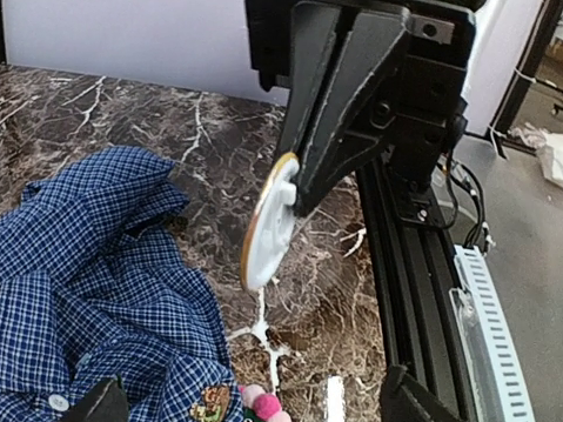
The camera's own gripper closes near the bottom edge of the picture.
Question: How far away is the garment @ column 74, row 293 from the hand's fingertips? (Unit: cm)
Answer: 23 cm in a straight line.

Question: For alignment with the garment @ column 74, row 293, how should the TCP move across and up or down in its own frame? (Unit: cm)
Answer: The gripper should go 13 cm to the left and 10 cm down.

